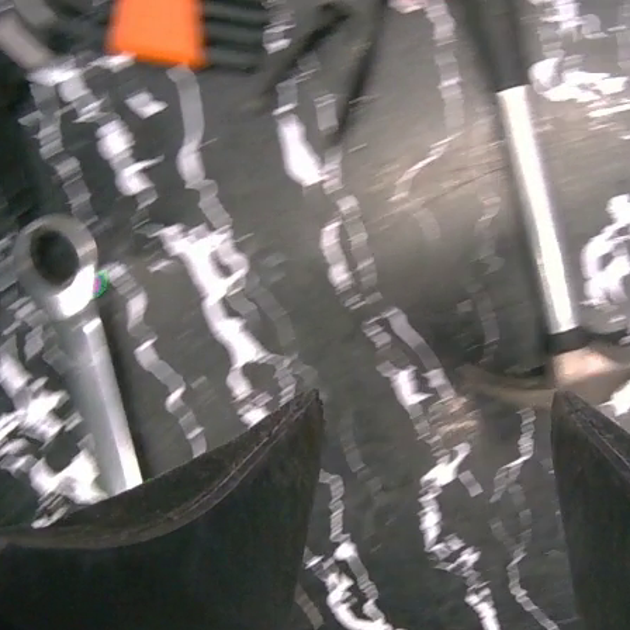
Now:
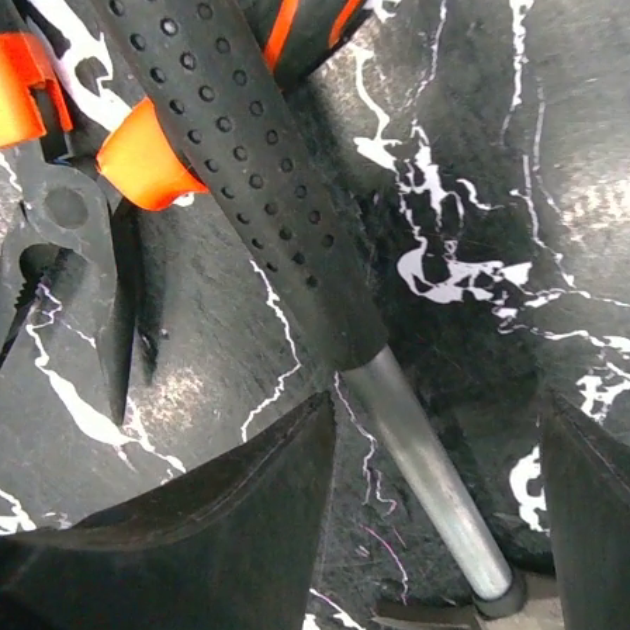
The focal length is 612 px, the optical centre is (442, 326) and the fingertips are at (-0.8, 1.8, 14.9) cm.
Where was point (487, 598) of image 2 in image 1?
[557, 331]
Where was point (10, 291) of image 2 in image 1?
[294, 45]
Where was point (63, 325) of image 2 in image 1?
[314, 82]
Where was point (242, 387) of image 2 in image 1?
[410, 148]
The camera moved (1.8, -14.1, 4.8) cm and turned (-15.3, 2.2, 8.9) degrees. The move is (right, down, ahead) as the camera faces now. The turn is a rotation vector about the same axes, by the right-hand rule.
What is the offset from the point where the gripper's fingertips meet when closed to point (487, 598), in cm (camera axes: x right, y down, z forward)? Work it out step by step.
Same point in image 1: (557, 331)
Lens distortion: small
Without the rotation = (557, 331) rotated by (15.3, -2.2, -8.9) degrees = (523, 148)
Parallax in y = 148 - 598 = -450 px
Pixels from centre = 148 - 326 = -178 px
Depth = (focal length × move down - pixels from centre × move ahead) / parallax = (612 × (-14.1) - (-178) × 4.8) / (-450) = (-8629.2 - (-854.4)) / (-450) = -7774.8 / (-450) = 17.3 cm
Right of the camera = (x - centre x) × depth / focal length = (487 - 442) × 17.3 / 612 = 1.3 cm
Down from the camera = (y - centre y) × depth / focal length = (598 - 326) × 17.3 / 612 = 7.7 cm
Offset = (right, down, depth) - fingertips = (1.3, 7.7, 17.3) - (-0.8, 1.8, 14.9) = (2.1, 5.9, 2.4) cm
Between the fingers? no
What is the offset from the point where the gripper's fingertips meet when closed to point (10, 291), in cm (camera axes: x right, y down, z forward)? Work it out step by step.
Same point in image 1: (294, 45)
Lens distortion: small
Without the rotation = (294, 45) rotated by (15.3, -2.2, -8.9) degrees = (175, -155)
Parallax in y = -155 - 291 = -446 px
Pixels from centre = -155 - 326 = -481 px
Depth = (focal length × move down - pixels from centre × move ahead) / parallax = (612 × (-14.1) - (-481) × 4.8) / (-446) = (-8629.2 - (-2308.8)) / (-446) = -6320.4 / (-446) = 14.2 cm
Right of the camera ≈ -10.2 cm
Down from the camera ≈ -0.8 cm
Offset = (right, down, depth) - fingertips = (-10.2, -0.8, 14.2) - (-0.8, 1.8, 14.9) = (-9.4, -2.6, -0.7) cm
Between the fingers? no
